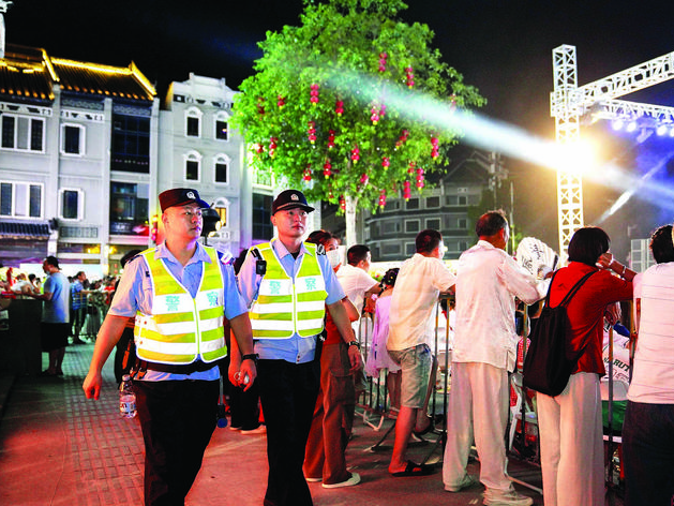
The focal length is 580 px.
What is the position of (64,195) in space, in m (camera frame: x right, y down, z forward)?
(-14.35, -3.03, 30.80)

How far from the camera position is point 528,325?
5.76 metres

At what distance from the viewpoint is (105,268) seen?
31.1m

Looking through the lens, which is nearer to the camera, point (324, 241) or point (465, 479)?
point (465, 479)

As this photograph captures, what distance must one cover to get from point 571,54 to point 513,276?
1556 centimetres

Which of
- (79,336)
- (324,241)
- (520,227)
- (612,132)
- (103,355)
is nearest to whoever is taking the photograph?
(103,355)

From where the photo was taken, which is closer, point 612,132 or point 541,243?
point 541,243

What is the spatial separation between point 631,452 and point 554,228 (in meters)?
31.4

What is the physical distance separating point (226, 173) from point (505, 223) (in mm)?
31340

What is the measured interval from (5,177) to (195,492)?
2975cm

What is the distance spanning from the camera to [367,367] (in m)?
6.60

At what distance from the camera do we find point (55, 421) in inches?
287

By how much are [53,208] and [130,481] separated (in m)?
28.6

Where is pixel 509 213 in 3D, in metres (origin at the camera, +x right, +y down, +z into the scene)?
(12.00, -2.72, 39.99)

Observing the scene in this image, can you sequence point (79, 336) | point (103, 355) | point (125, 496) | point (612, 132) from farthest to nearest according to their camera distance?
1. point (612, 132)
2. point (79, 336)
3. point (125, 496)
4. point (103, 355)

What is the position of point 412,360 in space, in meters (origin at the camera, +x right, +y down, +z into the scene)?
(0.67, 0.97, 5.18)

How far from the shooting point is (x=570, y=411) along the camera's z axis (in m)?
3.70

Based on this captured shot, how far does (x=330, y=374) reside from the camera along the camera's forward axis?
4.97 meters

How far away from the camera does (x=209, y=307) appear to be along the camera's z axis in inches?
136

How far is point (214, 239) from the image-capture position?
34304 millimetres

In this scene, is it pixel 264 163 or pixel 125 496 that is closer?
pixel 125 496

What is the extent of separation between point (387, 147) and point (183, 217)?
611 inches

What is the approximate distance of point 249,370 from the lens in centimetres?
356
